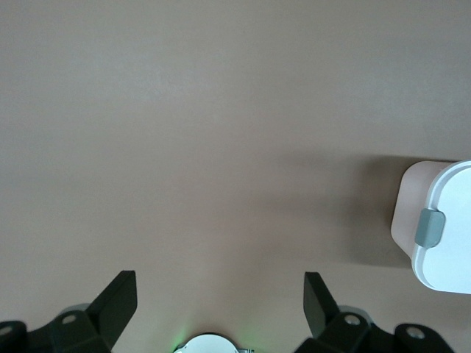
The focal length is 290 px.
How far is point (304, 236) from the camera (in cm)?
64.4
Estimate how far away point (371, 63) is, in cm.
56.3
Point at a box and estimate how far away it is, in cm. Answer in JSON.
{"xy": [441, 229], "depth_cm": 46.9}
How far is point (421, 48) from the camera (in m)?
0.555
